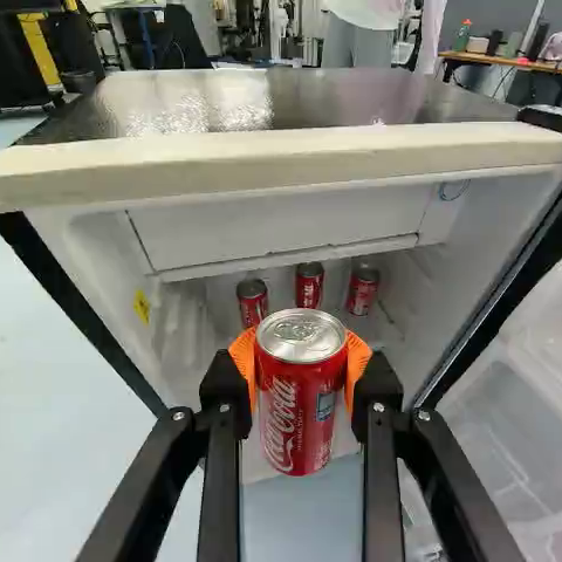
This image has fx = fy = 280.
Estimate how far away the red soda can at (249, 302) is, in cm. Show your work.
Actual span ~ 5.3 cm
Edges: (238, 305), (267, 300)
Span in pixels = sqrt((267 - 238)**2 + (305 - 300)**2) = 29 px
Distance from the camera = focal length * actual span / span in pixels = 280 * 5.3 / 29 = 51.2 cm
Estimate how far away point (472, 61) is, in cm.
217.3
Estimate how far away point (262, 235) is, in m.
0.31
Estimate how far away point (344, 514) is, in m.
0.66
